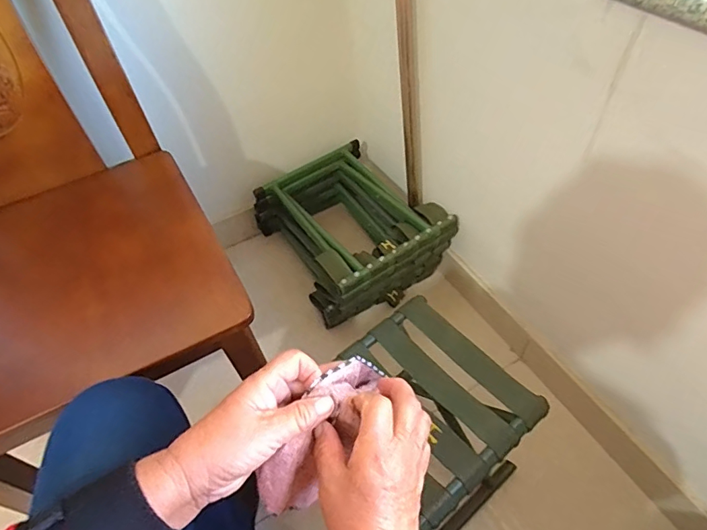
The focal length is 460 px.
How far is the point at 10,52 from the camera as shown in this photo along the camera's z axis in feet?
2.14

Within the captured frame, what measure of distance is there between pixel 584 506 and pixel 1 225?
108.1 cm

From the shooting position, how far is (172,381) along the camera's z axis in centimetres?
76.0

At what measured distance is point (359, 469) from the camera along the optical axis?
1.116ft

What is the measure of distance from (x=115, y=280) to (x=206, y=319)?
17.4 centimetres

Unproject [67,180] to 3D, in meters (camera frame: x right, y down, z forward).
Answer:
(-0.491, -0.145, 0.792)

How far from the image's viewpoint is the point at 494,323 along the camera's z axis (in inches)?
42.26

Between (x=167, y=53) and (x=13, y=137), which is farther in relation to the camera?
(x=167, y=53)

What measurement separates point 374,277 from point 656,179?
19.68 inches

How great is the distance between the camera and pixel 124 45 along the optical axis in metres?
0.88

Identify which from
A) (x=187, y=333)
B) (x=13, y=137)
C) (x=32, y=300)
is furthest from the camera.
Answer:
(x=13, y=137)

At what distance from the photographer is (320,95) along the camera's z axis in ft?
3.75

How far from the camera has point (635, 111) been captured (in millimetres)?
552

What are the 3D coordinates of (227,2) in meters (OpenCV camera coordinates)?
(-0.259, -0.539, 0.944)

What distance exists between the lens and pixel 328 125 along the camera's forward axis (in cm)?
118.3

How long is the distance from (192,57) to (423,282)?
2.380 feet

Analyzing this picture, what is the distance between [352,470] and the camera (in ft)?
1.13

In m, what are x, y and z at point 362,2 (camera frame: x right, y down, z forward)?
(0.021, -0.594, 1.041)

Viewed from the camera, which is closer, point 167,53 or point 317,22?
point 167,53

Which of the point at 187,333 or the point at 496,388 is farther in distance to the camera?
the point at 496,388

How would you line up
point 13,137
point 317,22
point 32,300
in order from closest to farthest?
point 32,300 → point 13,137 → point 317,22

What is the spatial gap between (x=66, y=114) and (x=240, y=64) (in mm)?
415

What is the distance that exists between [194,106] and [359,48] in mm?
411
